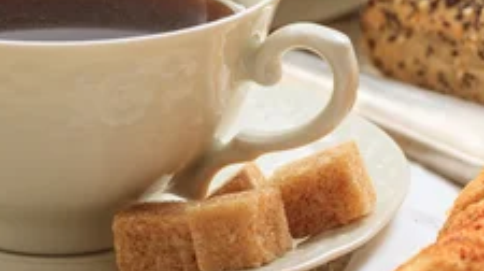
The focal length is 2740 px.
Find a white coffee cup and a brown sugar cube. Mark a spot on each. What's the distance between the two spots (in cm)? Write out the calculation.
White coffee cup: pixel (69, 97), depth ≈ 57.5 cm
Brown sugar cube: pixel (239, 231), depth ≈ 58.1 cm
Difference in the image plane ≈ 4.6 cm
Depth difference = 58.1 - 57.5 = 0.6 cm
Straight-line distance = √(difference in the image plane² + depth difference²) = √(4.6² + 0.6²) = 4.6 cm
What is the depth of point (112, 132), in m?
0.585
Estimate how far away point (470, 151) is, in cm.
67.0
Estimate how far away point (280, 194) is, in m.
0.598
